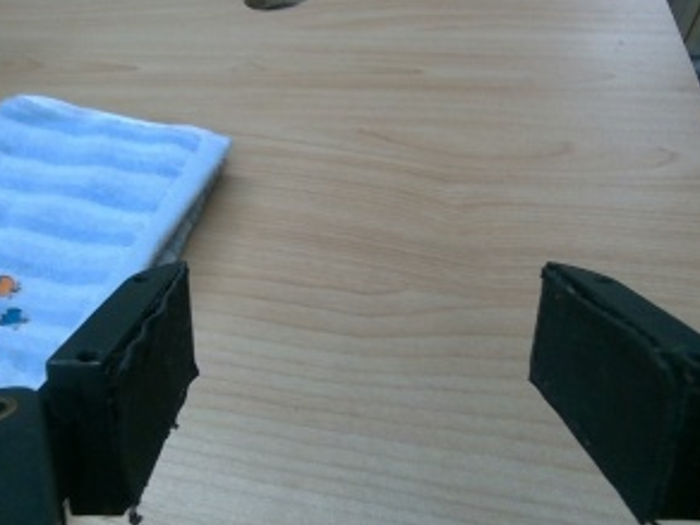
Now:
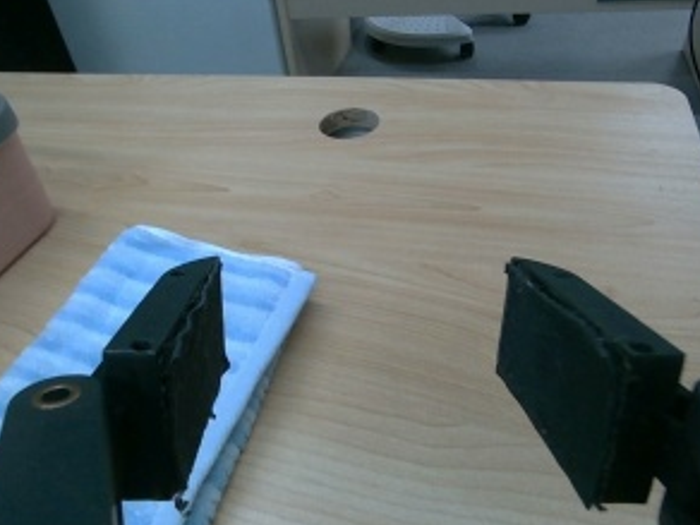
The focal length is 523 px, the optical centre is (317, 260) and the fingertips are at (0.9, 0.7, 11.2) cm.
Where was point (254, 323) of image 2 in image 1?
[155, 190]
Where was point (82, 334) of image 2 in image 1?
out of view
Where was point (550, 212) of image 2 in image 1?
[500, 71]
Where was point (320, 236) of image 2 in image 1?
[241, 108]
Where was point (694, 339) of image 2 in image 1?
[659, 187]
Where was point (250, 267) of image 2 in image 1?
[152, 132]
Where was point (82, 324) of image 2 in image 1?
out of view
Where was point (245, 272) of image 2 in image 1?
[146, 137]
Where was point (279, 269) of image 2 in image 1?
[186, 133]
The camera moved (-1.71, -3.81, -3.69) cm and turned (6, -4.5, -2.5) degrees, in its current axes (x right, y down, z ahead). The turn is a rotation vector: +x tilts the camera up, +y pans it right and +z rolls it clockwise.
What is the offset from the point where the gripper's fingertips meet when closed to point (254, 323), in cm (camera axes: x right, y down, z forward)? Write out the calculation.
Same point in image 1: (155, 190)
Lens distortion: small
Corrected for the turn = (155, 190) rotated by (-6, 4.5, 2.5) degrees = (202, 240)
Disparity in y = 240 - 323 = -83 px
Pixels from centre = 240 - 260 = -20 px
Depth = (focal length * move down - pixels from centre * move ahead) / disparity = (523 * (-3.81) - (-20) * (-3.69)) / (-83) = (-1992.63 - 73.8) / (-83) = -2066.43 / (-83) = 24.9 cm
Right of the camera = (x - centre x) * depth / focal length = (254 - 317) * 24.9 / 523 = -3.0 cm
Down from the camera = (y - centre y) * depth / focal length = (323 - 260) * 24.9 / 523 = 3.0 cm
Offset = (right, down, depth) - fingertips = (-3.0, 3.0, 24.9) - (0.9, 0.7, 11.2) = (-3.9, 2.3, 13.7) cm
Would closing now pinch that exact spot? no
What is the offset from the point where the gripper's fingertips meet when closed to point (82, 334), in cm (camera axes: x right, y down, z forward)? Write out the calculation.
Same point in image 1: out of view, so can't triangulate
Estimated depth: about 26.1 cm
Right of the camera = (x - centre x) * depth / focal length = (82 - 317) * 26.1 / 523 = -11.7 cm
Down from the camera = (y - centre y) * depth / focal length = (334 - 260) * 26.1 / 523 = 3.7 cm
Offset = (right, down, depth) - fingertips = (-11.7, 3.7, 26.1) - (0.9, 0.7, 11.2) = (-12.6, 3.0, 14.9) cm
Would closing now pinch that exact spot? no
